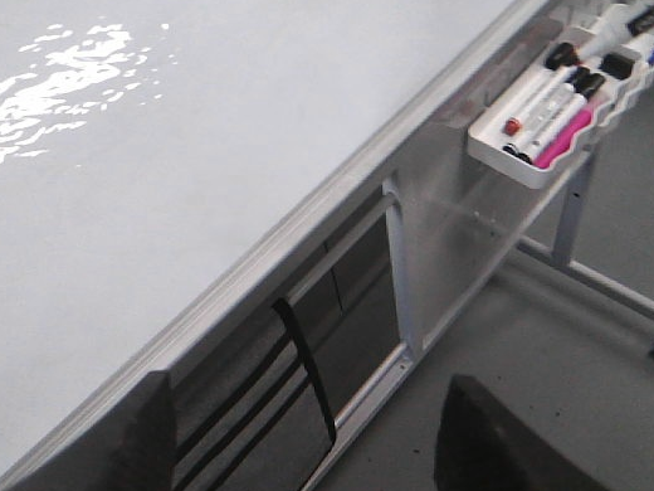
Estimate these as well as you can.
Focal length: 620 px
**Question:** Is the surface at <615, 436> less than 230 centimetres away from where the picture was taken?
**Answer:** Yep.

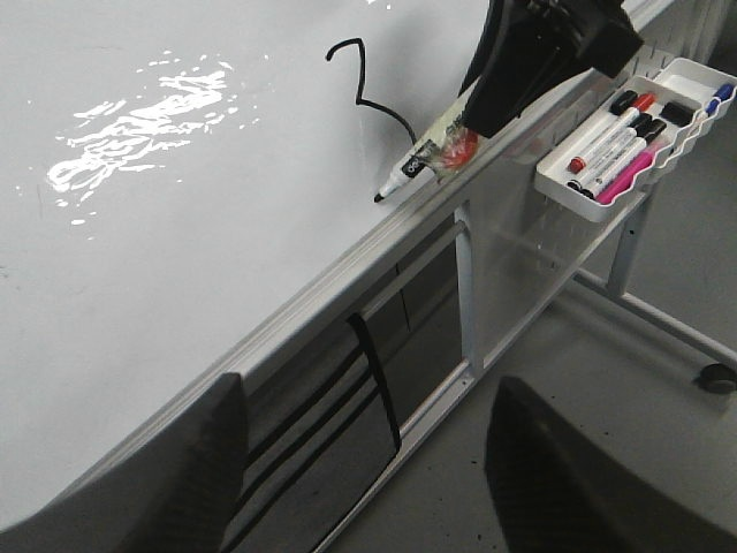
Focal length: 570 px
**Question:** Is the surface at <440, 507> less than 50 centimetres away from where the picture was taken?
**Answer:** Nope.

